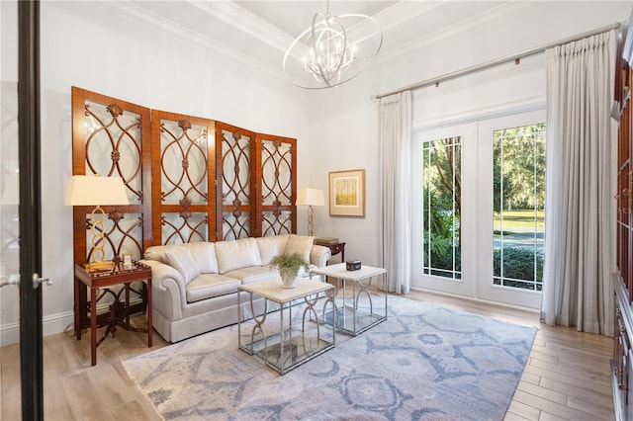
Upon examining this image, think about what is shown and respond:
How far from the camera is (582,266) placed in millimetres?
3121

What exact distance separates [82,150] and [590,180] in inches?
196

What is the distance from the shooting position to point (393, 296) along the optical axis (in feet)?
14.3

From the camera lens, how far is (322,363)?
8.28ft

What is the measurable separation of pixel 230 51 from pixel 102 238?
314cm

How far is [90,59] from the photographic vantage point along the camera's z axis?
3.37 meters

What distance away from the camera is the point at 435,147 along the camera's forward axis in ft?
14.8

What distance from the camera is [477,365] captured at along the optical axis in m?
2.49

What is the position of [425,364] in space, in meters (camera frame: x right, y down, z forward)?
(0.87, 1.22, 2.51)

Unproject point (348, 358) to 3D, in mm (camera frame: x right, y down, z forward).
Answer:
(265, 1220, 2602)

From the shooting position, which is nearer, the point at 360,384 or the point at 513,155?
the point at 360,384

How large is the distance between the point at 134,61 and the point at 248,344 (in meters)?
3.44

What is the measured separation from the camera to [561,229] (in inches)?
128

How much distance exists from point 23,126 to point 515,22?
180 inches

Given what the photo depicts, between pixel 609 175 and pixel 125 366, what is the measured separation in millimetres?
4579

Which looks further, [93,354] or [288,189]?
[288,189]

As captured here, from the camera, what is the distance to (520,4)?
11.6 ft

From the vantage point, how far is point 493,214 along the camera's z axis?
3.98 meters

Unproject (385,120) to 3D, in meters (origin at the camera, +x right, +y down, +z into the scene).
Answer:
(1.02, -1.35, 4.69)

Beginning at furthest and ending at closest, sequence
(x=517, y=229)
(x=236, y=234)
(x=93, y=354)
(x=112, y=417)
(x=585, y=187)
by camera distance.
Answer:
(x=236, y=234) > (x=517, y=229) > (x=585, y=187) > (x=93, y=354) > (x=112, y=417)

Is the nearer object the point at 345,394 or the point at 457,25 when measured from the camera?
the point at 345,394

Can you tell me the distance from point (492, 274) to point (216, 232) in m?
3.63

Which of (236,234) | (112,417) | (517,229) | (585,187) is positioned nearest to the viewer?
(112,417)
